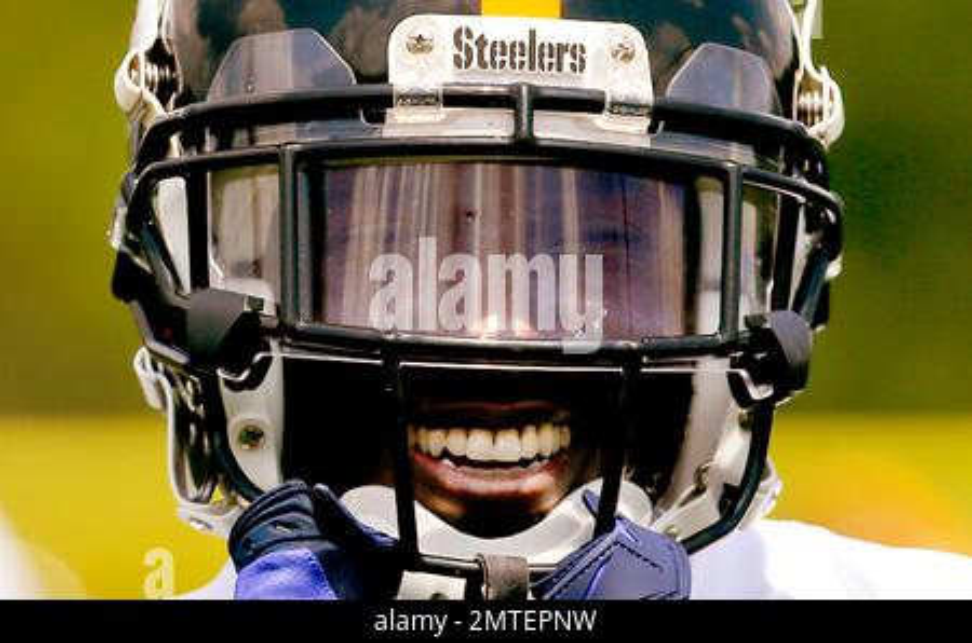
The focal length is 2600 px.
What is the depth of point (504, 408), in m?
0.922
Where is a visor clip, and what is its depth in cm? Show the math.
Location: (227, 337)
Opposite edges: (206, 290), (251, 389)
Span in pixels = √((251 - 206)² + (389 - 290)²) = 109 px
Physical span ≈ 3.8 cm
Depth = focal length · physical span / span in pixels = 2600 · 3.8 / 109 = 90.6 cm
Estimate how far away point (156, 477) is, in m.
1.170
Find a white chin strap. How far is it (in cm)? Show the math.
Location: (469, 546)
Opposite edges: (355, 516), (651, 521)
Span in pixels = √((651 - 355)² + (521 - 516)²) = 296 px
Physical span ≈ 10.6 cm
Depth = focal length · physical span / span in pixels = 2600 · 10.6 / 296 = 93.1 cm
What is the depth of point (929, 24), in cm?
113.8
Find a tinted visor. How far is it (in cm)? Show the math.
Location: (491, 247)
Opposite edges: (214, 238), (772, 260)
Span in pixels = √((772 - 214)² + (260 - 238)²) = 558 px
Physical span ≈ 19.5 cm
Depth = focal length · physical span / span in pixels = 2600 · 19.5 / 558 = 90.9 cm
